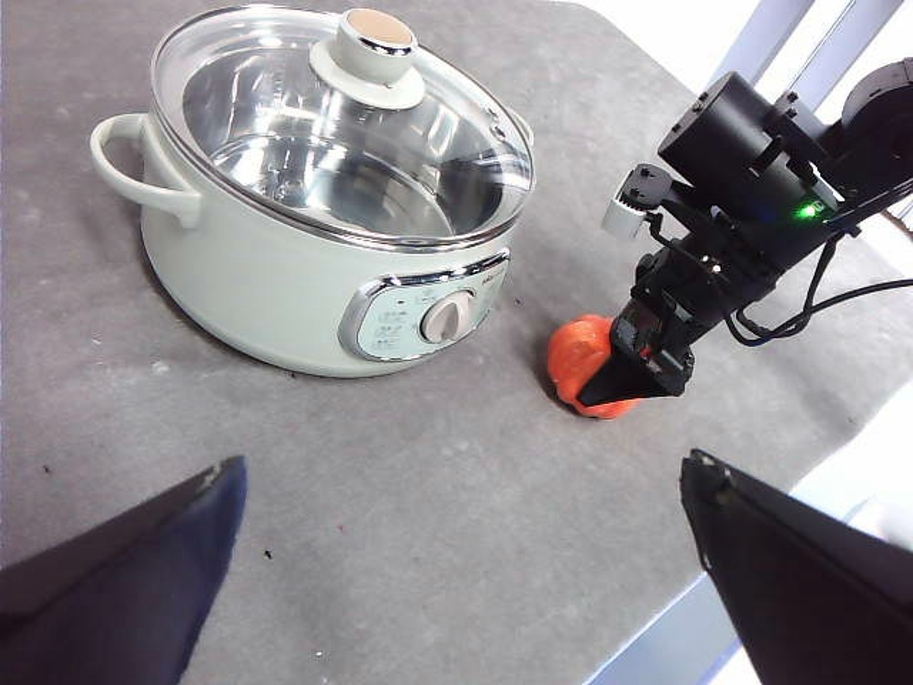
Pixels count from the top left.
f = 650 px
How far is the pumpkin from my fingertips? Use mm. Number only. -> 357
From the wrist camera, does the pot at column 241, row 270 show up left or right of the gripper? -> left
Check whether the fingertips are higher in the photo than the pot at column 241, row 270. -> no
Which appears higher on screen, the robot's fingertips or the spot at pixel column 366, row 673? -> the robot's fingertips
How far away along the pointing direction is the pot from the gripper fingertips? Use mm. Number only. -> 240
